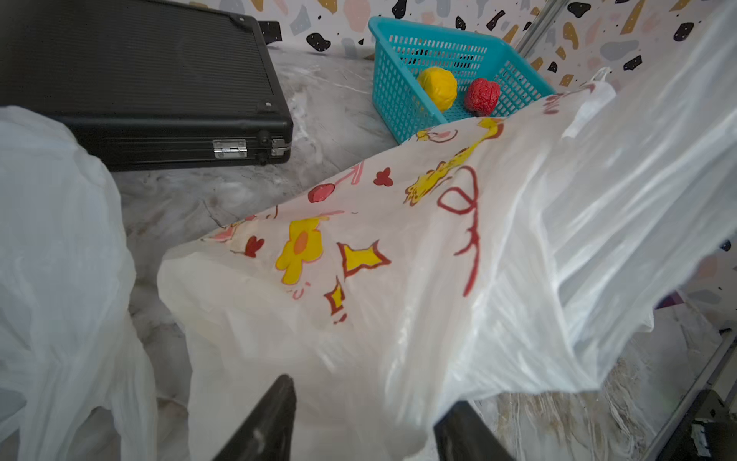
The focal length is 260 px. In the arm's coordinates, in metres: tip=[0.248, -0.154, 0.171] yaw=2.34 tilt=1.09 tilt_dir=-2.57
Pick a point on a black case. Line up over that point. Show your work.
Black case: at (154, 75)
Going straight down, the gripper lands at: (302, 406)
Error right in the image ≈ -0.184 m
Error up in the image ≈ 0.253 m
Image right, in the arm's axes = (cos(yaw), sin(yaw)) = (cos(2.34), sin(2.34)) = (-0.696, 0.718)
Image up, in the arm's axes = (-sin(yaw), cos(yaw)) = (-0.718, -0.696)
Move = error right · image right + error up · image up = -0.184 · (-0.696, 0.718) + 0.253 · (-0.718, -0.696) = (-0.054, -0.308) m
New position = tip + move = (0.248, -0.154) + (-0.054, -0.308) = (0.194, -0.462) m
Distance to move = √((-0.054)² + (-0.308)²) = 0.313 m
Lined up before moving (within 0.02 m)? 0.313 ≥ 0.02, so no
